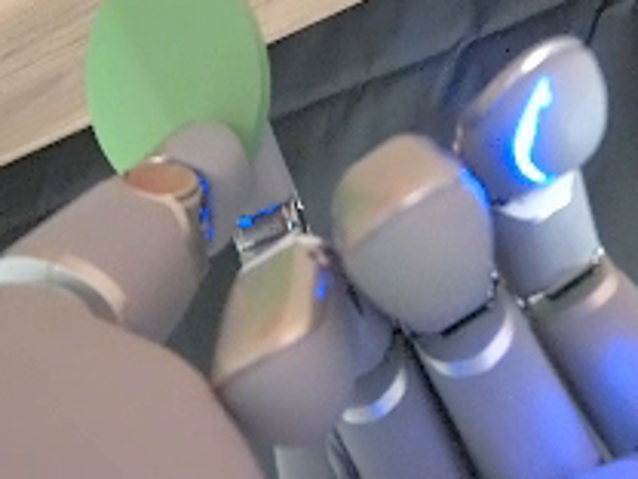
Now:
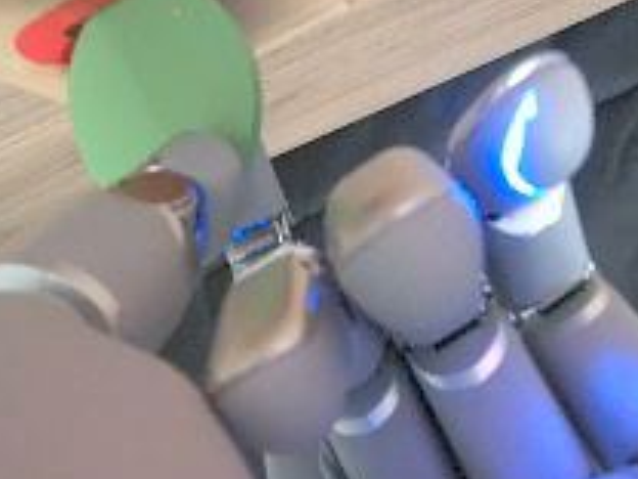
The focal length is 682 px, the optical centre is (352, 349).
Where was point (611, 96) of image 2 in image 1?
[560, 2]
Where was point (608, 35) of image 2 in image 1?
out of view
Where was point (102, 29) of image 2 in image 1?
moved
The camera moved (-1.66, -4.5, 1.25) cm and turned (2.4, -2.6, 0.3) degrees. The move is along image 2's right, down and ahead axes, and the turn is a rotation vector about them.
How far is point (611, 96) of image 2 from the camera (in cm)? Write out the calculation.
Same point in image 1: (560, 2)
Lens distortion: small, but non-square pixels can throw off triangulation
Depth ≈ 48.1 cm
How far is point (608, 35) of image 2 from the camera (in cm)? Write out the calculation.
Same point in image 1: out of view, so can't triangulate
Depth ≈ 47.7 cm
